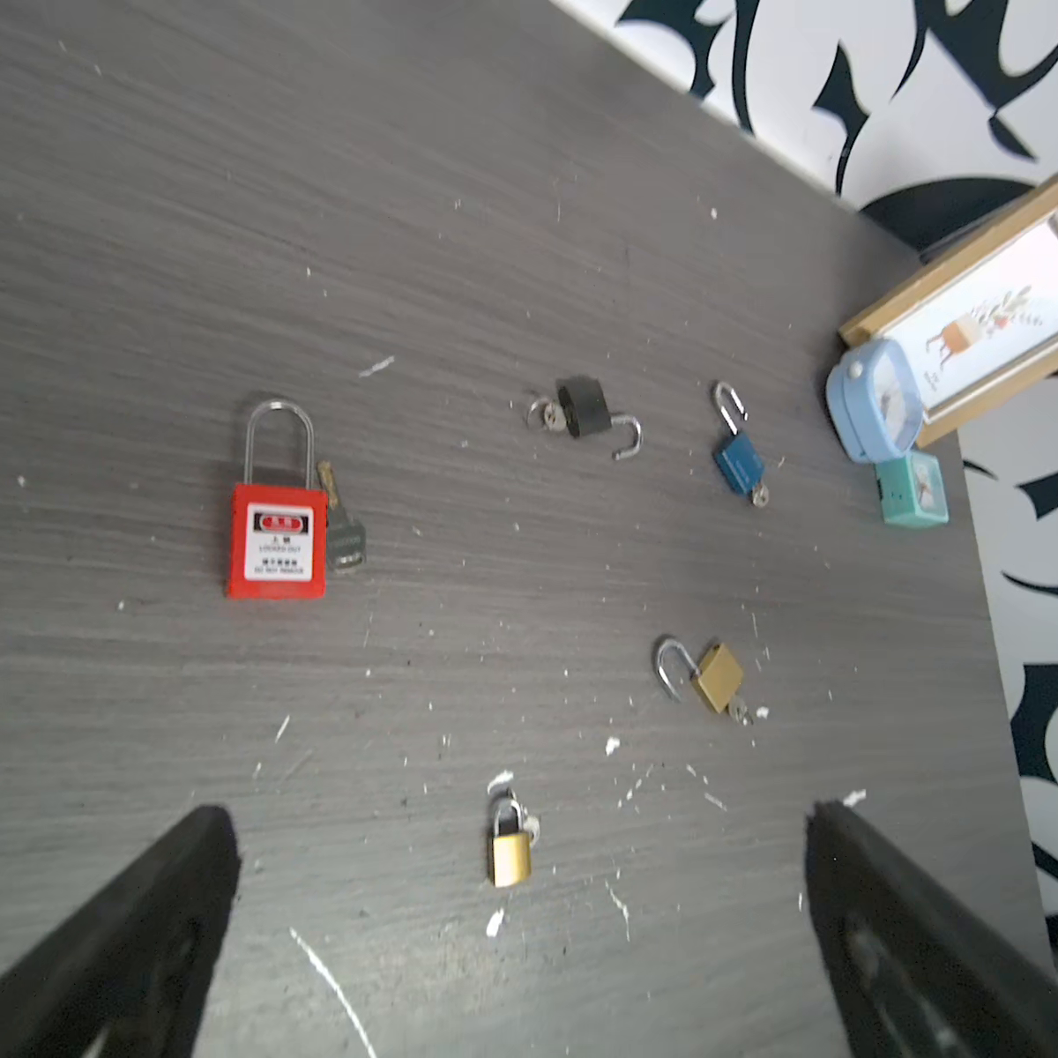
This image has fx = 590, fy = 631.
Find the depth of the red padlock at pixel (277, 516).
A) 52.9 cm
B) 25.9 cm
B)
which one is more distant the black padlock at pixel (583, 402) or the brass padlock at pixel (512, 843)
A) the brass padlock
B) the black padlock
B)
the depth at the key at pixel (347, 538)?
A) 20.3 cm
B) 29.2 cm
B)
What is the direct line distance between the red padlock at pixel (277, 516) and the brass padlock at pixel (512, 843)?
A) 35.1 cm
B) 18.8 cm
B)
